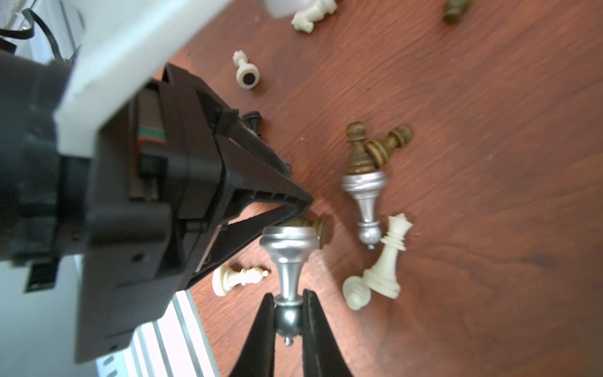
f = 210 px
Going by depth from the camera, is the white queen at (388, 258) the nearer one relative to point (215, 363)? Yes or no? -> yes
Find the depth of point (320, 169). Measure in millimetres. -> 142
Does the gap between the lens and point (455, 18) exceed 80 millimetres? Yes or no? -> yes
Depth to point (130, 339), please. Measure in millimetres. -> 62
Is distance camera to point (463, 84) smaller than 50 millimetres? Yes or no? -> no
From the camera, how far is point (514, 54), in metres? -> 0.112
